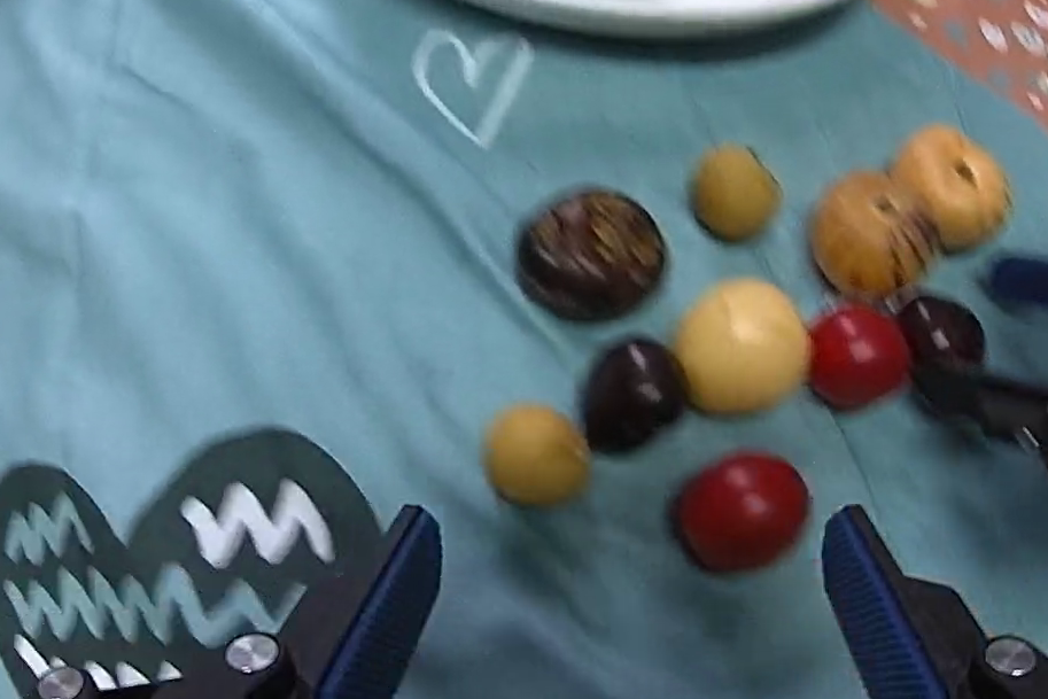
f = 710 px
the tan round fruit @ (x=740, y=347) physical width = 3.5 centimeters
the red tomato @ (x=861, y=352) / the tan round fruit @ (x=740, y=347) distance = 3.8 centimeters
the tan round fruit @ (x=740, y=347) depth value = 17.9 centimeters
